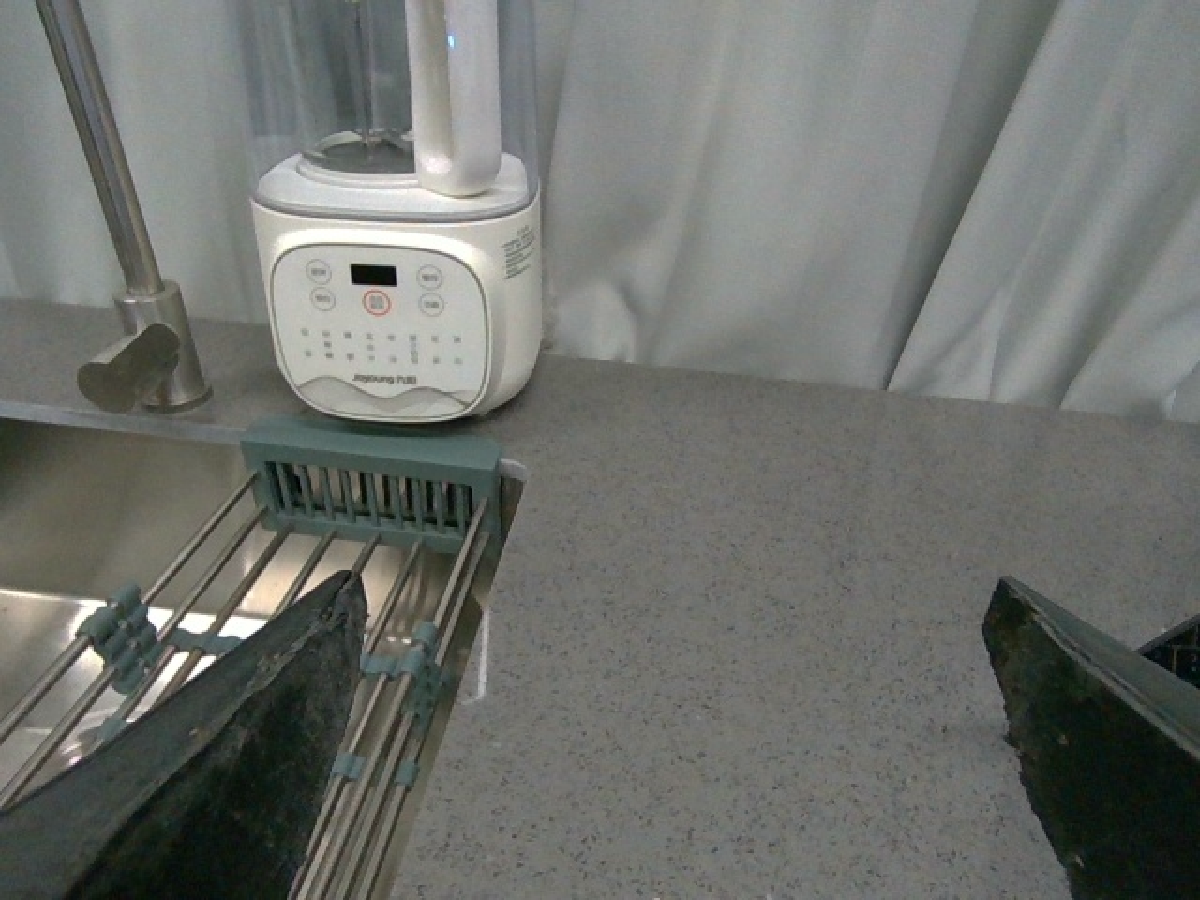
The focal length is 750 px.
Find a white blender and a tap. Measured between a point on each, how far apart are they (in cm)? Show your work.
White blender: pixel (405, 284), depth ≈ 48.6 cm
Tap: pixel (134, 336), depth ≈ 51.8 cm
Gap in the image plane ≈ 20.1 cm
Depth gap = 51.8 − 48.6 = 3.2 cm
Total distance = √(gap in the image plane² + depth gap²) = √(20.1² + 3.2²) = 20.4 cm
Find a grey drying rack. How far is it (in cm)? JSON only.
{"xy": [375, 486], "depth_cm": 56.7}
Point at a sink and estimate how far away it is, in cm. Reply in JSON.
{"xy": [113, 544], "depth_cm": 62.5}
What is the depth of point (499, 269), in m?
0.506
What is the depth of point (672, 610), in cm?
43.4
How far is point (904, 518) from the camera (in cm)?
52.4
